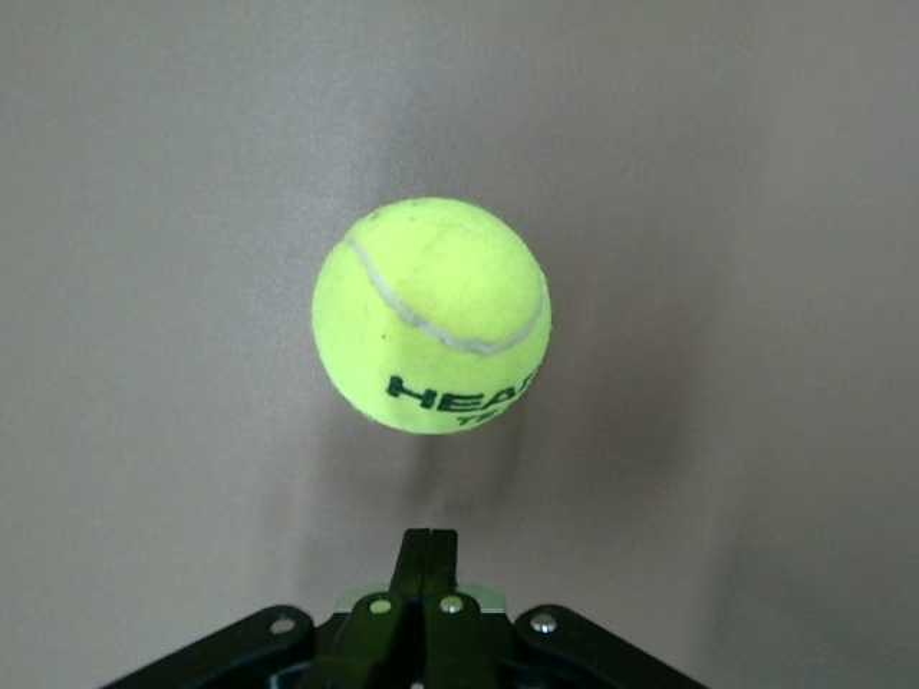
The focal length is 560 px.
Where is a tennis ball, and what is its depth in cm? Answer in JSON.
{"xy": [432, 312], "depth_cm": 13.1}
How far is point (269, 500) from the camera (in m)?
0.189
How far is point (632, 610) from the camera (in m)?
0.202
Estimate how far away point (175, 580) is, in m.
0.190
